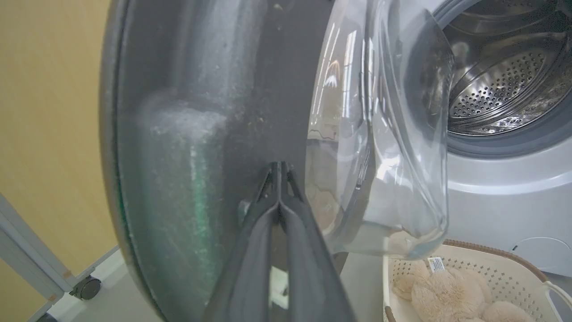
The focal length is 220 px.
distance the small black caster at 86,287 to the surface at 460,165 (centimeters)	104
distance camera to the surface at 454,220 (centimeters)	51
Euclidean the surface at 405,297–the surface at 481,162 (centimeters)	34
